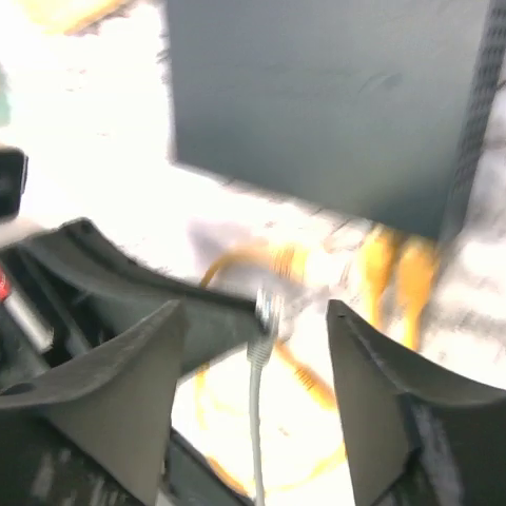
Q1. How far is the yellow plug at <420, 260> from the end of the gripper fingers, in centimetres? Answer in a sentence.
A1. I estimate 7.2 cm.

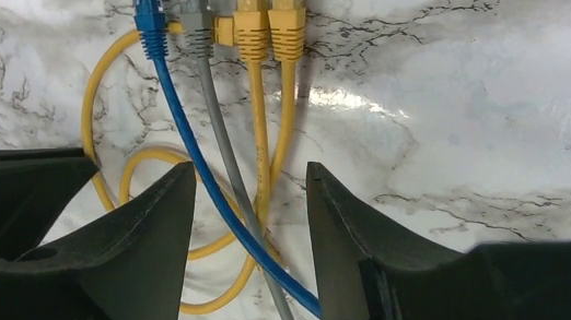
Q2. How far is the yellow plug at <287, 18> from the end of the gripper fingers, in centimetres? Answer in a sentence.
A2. I estimate 6.4 cm.

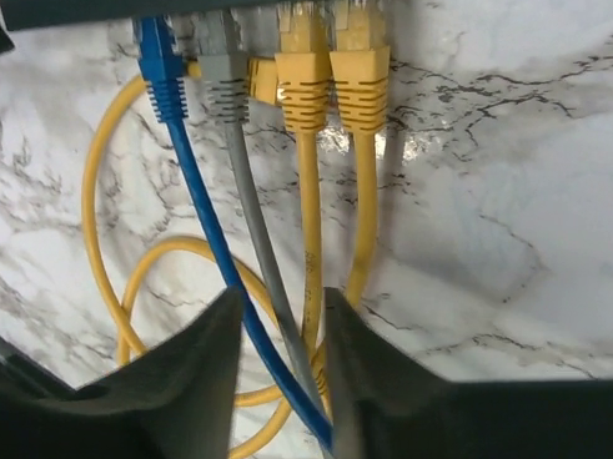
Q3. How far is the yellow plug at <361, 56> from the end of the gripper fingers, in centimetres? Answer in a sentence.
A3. I estimate 7.2 cm.

